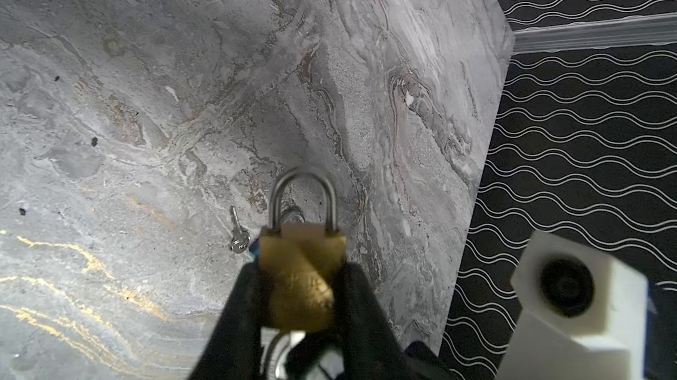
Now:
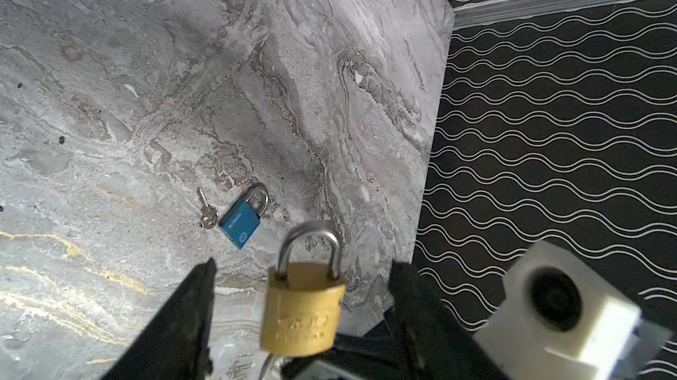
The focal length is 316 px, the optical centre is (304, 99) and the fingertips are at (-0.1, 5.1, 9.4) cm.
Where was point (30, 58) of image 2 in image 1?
[71, 49]
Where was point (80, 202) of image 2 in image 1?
[107, 212]
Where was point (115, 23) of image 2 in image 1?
[162, 19]
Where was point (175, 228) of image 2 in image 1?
[203, 250]
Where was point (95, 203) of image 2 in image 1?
[122, 214]
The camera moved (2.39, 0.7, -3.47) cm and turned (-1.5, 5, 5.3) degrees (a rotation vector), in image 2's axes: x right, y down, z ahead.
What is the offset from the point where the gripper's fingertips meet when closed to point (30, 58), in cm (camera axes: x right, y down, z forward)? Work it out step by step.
Match in image 1: (71, 49)
Lens distortion: small
Without the rotation = (71, 49) rotated by (1.5, -5, -5.3) degrees = (20, 61)
Disparity in x = 20 - 30 = -10 px
Pixels from centre = 20 - 304 = -284 px
Depth = (focal length · move right - pixels from centre · move ahead) / disparity = (316 · 2.39 - (-284) · (-3.47)) / (-10) = (755.24 - 985.48) / (-10) = -230.24 / (-10) = 23.0 cm
Right of the camera ≈ -19.9 cm
Down from the camera ≈ -2.8 cm
Offset = (right, down, depth) - fingertips = (-19.9, -2.8, 23.0) - (-0.1, 5.1, 9.4) = (-19.8, -7.9, 13.6) cm
Between the fingers? no
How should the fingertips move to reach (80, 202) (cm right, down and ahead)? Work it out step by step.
Match in image 1: (107, 212)
Lens distortion: small
Without the rotation = (107, 212) rotated by (1.5, -5, -5.3) degrees = (81, 229)
Disparity in y = 229 - 202 = 27 px
Pixels from centre = 229 - 99 = 130 px
Depth = (focal length · move down - pixels from centre · move ahead) / disparity = (316 · 0.7 - 130 · (-3.47)) / 27 = (221.2 - (-451.1)) / 27 = 672.3 / 27 = 24.9 cm
Right of the camera ≈ -17.6 cm
Down from the camera ≈ 7.7 cm
Offset = (right, down, depth) - fingertips = (-17.6, 7.7, 24.9) - (-0.1, 5.1, 9.4) = (-17.5, 2.6, 15.5) cm
Between the fingers? no
